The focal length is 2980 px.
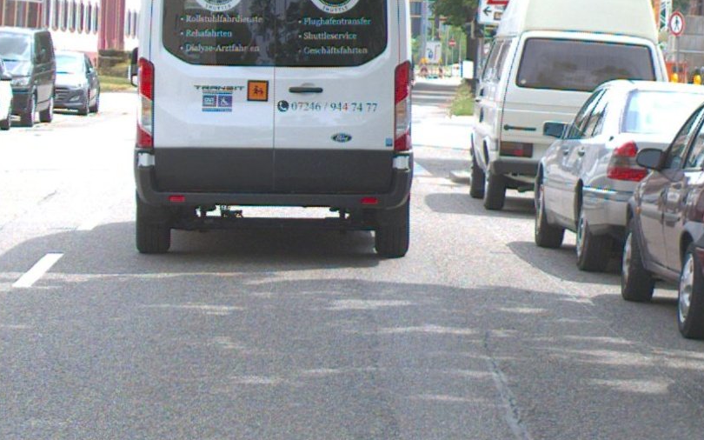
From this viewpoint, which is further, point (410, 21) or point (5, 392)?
point (410, 21)

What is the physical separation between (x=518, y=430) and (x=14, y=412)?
208cm

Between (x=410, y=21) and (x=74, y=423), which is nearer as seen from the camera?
(x=74, y=423)

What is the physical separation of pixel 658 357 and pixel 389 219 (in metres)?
6.11

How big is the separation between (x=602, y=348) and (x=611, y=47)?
14047mm

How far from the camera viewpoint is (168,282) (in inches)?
756

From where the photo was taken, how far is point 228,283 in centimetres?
1929

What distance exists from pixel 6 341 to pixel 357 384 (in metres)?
2.62

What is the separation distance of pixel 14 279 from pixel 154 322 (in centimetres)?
283

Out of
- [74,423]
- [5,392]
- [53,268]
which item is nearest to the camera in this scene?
[74,423]

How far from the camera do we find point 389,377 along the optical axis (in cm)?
1393

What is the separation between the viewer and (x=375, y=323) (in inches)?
653

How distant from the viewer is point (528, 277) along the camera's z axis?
2033 cm

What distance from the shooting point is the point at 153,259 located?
2113 cm

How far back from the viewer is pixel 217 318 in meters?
16.8

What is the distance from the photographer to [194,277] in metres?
19.5

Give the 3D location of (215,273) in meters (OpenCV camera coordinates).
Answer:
(-0.92, 0.36, 20.10)

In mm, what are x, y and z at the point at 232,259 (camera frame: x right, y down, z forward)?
(-850, 280, 21200)

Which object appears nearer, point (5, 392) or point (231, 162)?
point (5, 392)

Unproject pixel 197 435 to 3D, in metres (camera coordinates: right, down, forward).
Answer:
(-0.61, 0.84, 11.80)

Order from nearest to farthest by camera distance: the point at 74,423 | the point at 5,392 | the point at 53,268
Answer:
the point at 74,423, the point at 5,392, the point at 53,268

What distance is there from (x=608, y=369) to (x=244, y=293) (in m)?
4.17

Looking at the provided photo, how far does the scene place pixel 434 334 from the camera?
1617 centimetres
